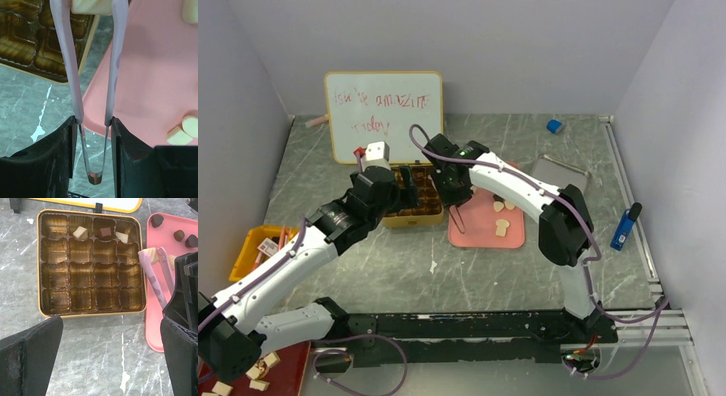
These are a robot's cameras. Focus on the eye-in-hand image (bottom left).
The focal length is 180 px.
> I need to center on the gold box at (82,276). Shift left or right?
left
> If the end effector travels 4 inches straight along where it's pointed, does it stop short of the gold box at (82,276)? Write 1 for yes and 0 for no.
1
